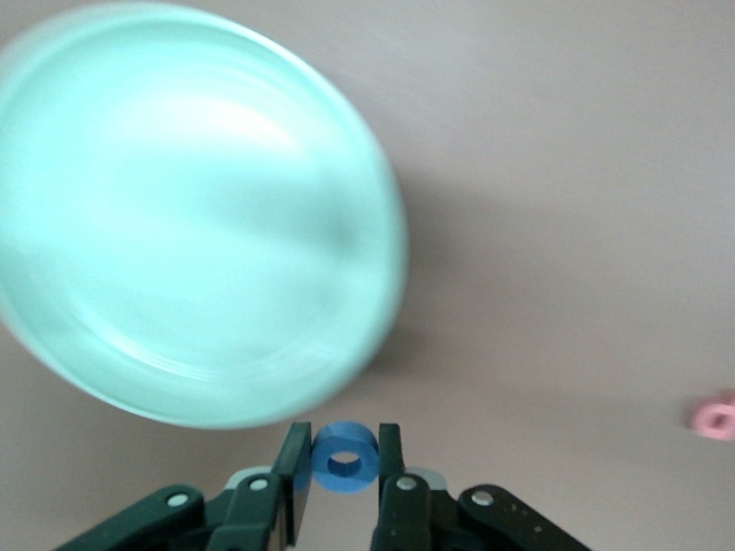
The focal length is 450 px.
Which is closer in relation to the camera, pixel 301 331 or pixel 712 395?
pixel 301 331

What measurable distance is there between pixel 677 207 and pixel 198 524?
9.88 inches

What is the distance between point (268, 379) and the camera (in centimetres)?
24.3

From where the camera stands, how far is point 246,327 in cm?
24.4

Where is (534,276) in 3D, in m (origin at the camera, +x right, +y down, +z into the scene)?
(0.088, -0.002, 0.238)

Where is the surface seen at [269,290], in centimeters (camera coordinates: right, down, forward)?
(-5.4, 0.6, 23.7)

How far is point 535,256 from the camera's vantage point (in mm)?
235

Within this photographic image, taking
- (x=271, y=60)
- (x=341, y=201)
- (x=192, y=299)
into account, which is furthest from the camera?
(x=192, y=299)

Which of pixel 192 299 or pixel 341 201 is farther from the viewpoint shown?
pixel 192 299

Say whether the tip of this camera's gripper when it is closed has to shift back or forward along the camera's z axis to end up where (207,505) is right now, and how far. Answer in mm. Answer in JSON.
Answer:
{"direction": "back", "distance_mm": 49}

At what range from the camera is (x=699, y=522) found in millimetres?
295

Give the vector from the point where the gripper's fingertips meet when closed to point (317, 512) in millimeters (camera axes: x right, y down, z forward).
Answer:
(-25, 92, 129)

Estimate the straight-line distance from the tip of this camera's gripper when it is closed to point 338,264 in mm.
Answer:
96

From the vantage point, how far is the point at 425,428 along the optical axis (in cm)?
27.0

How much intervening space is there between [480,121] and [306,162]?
0.086 metres

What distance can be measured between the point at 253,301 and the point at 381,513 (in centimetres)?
15.7

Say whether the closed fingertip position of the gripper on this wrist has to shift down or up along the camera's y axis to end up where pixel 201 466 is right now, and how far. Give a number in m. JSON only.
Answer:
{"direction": "down", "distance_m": 0.056}

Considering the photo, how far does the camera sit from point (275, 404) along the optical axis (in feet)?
0.770

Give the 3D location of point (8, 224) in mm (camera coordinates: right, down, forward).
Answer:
(-178, -28, 216)

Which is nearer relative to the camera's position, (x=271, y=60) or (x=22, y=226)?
(x=271, y=60)

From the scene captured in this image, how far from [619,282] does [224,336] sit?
0.714 feet

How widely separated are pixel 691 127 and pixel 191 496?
25.9 centimetres

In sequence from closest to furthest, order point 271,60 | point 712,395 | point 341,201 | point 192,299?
point 271,60 < point 341,201 < point 192,299 < point 712,395

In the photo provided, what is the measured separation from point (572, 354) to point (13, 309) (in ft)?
0.975

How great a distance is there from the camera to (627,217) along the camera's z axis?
228 millimetres

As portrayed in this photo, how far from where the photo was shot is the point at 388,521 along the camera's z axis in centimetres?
9.7

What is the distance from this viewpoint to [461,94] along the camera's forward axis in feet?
0.687
